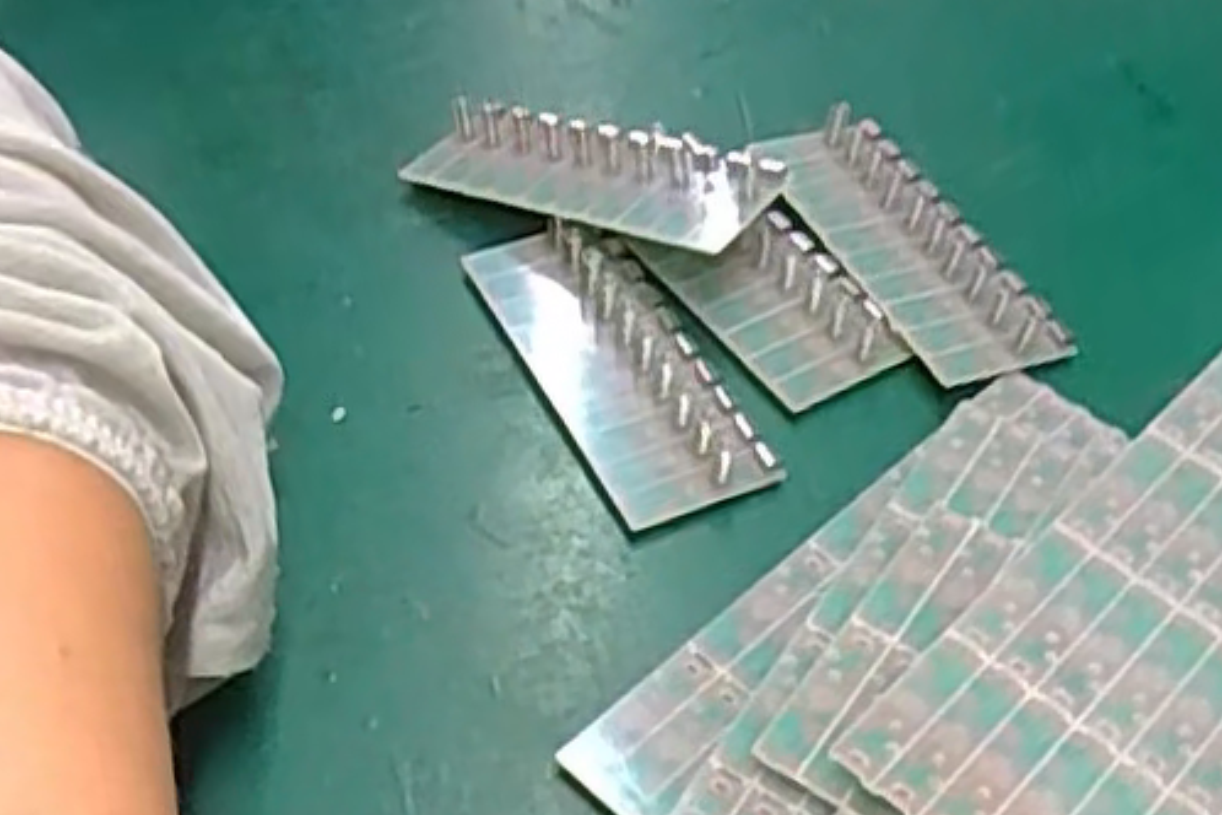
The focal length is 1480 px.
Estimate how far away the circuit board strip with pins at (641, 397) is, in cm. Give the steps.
Edge pixels: (536, 234), (709, 508)
Real size ≈ 6.4 cm
Size in pixels = √((709 − 536)² + (508 − 234)²) = 324 px
Depth = focal length × real size ÷ size in pixels = 1480 × 6.4 ÷ 324 = 29.2 cm
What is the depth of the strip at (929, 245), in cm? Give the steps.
Edge pixels: (830, 110), (1044, 366)
Real size ≈ 7.0 cm
Size in pixels = √((1044 − 830)² + (366 − 110)²) = 334 px
Depth = focal length × real size ÷ size in pixels = 1480 × 7.0 ÷ 334 = 31.0 cm
